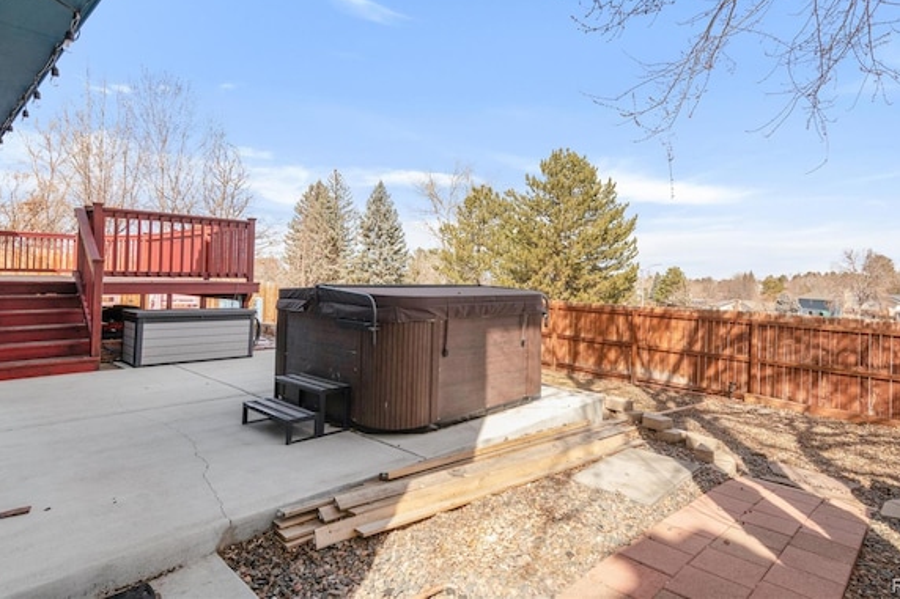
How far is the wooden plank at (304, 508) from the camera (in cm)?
287.9
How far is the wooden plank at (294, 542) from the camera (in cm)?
266.0
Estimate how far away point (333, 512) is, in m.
2.855
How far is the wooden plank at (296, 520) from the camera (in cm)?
277.9
